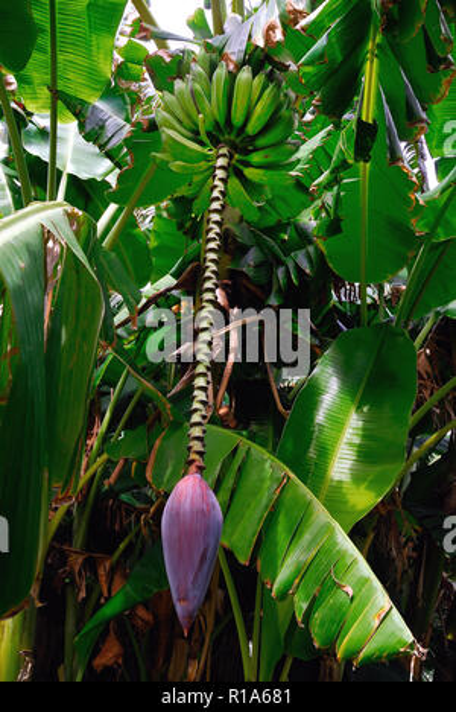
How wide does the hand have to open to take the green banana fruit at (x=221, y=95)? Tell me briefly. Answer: About 0.04 m across.
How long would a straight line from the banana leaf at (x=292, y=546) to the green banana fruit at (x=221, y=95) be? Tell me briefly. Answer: Just about 1.01 m.
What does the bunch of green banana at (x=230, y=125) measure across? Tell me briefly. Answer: My estimate is 0.31 m.
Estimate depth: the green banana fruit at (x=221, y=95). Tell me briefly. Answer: The depth is 1.79 m.
